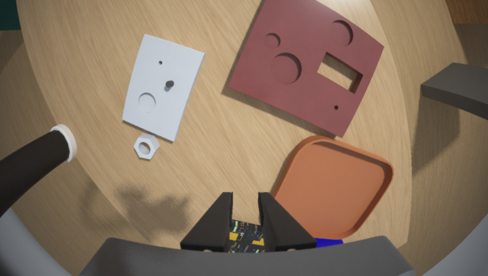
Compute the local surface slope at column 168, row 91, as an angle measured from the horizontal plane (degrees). 0 degrees.
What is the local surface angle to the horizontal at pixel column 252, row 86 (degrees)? 0 degrees.
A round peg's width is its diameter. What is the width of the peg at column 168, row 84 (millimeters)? 10 mm.
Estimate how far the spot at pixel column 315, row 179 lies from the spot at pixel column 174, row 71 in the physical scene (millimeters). 312 mm.
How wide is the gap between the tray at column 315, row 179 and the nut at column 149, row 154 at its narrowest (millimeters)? 226 mm.
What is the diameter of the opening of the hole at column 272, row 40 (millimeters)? 24 mm.
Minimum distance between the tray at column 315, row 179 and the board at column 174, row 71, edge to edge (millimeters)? 193 mm.
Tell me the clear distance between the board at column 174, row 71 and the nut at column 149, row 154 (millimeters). 10 mm.
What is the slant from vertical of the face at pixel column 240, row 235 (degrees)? 90 degrees.
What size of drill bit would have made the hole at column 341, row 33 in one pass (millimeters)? 43 mm.
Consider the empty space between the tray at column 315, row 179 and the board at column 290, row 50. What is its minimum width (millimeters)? 9 mm.
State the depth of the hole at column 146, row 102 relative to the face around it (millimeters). 6 mm.
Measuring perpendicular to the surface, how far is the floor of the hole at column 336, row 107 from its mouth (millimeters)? 6 mm.
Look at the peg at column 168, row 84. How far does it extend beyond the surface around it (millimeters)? 11 mm.
